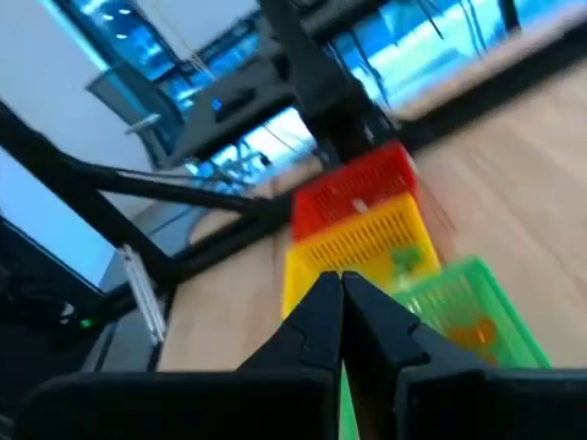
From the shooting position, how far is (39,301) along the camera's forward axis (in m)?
0.664

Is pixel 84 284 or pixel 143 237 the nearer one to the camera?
pixel 143 237

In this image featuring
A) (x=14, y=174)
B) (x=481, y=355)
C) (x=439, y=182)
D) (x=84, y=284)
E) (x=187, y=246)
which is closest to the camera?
(x=481, y=355)

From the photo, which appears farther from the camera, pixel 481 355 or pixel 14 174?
pixel 14 174

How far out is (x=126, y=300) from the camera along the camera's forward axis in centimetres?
69.2

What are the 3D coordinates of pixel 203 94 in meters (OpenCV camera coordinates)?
(-0.299, -0.418, 1.326)

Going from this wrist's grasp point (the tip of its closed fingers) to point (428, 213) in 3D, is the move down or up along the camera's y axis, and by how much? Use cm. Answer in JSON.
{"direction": "up", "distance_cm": 2.6}

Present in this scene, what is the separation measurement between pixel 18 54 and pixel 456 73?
3.366 m

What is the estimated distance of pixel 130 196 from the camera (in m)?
0.560

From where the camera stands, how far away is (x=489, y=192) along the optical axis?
42.1cm

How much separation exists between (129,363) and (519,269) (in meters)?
0.518

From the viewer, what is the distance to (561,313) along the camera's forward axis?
0.960ft

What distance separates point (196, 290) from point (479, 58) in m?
0.597

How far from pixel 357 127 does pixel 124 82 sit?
2.560m

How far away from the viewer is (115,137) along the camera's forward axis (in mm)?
3333

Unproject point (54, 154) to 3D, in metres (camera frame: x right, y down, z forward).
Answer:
(-0.311, -0.085, 0.522)

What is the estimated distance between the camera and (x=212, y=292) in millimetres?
583

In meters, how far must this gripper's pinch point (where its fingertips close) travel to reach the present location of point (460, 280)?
0.236

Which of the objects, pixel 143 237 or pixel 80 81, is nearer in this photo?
pixel 143 237

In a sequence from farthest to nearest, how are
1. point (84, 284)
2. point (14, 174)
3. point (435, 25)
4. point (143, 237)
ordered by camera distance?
point (435, 25)
point (14, 174)
point (84, 284)
point (143, 237)

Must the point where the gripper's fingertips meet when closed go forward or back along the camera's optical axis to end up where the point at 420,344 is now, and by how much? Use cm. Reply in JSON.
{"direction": "back", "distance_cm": 4.4}

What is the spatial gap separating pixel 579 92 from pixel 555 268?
263 millimetres

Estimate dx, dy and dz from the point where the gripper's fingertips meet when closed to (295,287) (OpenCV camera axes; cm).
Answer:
(-1.2, 5.1, 29.9)

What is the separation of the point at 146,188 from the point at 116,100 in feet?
7.635

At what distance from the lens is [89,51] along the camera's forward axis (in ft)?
10.123

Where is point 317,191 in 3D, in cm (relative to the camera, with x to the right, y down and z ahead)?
(3.2, -3.8, 52.7)

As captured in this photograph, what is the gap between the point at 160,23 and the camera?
2.753 meters
